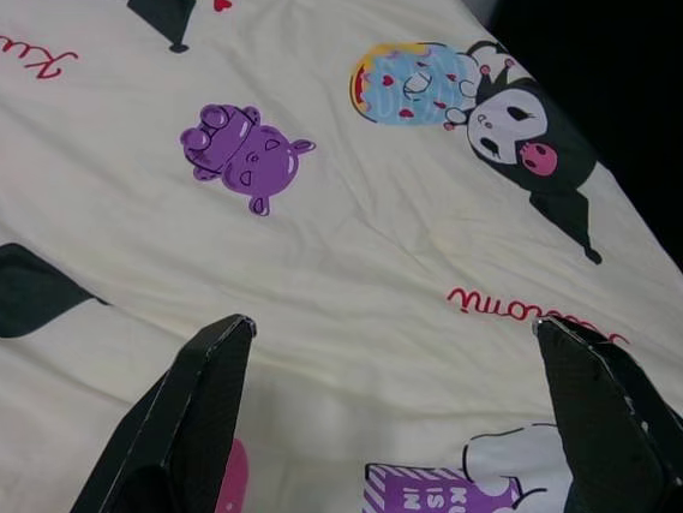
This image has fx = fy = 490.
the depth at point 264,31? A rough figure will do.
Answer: about 51 cm
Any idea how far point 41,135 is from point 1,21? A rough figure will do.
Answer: about 14 cm
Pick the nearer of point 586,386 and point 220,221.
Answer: point 586,386
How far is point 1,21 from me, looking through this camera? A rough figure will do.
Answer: about 45 cm
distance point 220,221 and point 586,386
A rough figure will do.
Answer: about 34 cm
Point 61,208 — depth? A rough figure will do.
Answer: about 37 cm
